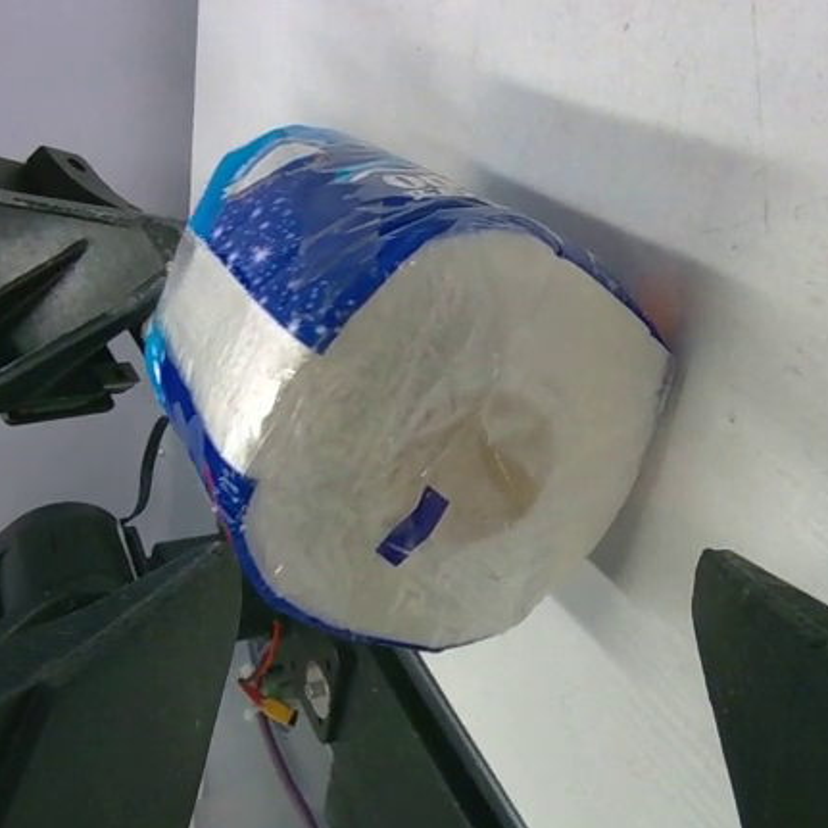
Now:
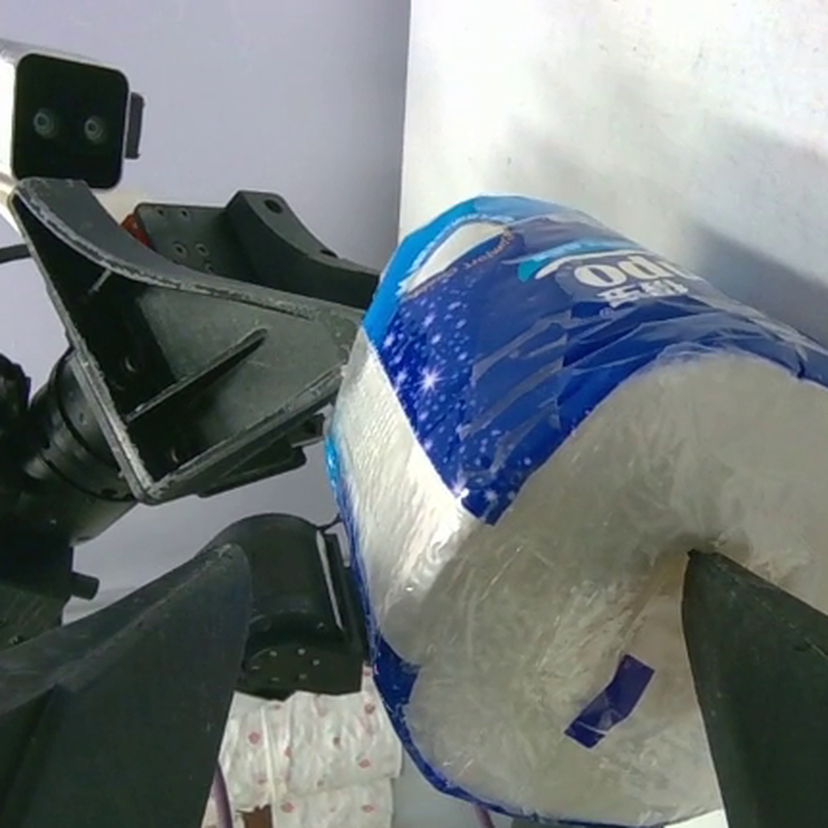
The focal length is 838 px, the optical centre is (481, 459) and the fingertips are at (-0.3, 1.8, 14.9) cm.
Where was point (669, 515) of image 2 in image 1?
[462, 357]
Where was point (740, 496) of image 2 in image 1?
[516, 345]
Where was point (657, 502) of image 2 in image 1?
[453, 344]
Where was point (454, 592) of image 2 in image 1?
[286, 414]
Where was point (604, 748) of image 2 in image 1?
[407, 567]
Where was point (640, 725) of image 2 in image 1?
[436, 549]
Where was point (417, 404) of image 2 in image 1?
[250, 274]
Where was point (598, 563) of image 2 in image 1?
[406, 395]
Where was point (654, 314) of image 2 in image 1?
[448, 204]
